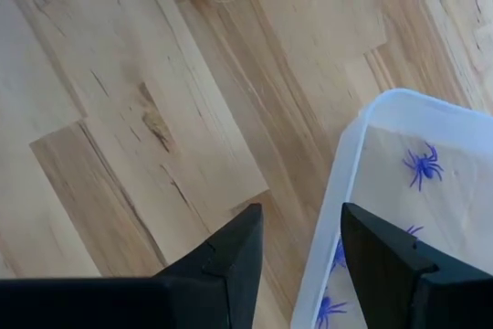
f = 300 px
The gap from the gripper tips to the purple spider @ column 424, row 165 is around 15 cm.
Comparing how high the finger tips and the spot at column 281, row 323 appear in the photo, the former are higher.
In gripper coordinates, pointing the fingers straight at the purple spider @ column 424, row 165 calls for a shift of 10 cm to the right and 2 cm down.
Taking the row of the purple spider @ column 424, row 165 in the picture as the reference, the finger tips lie below it.
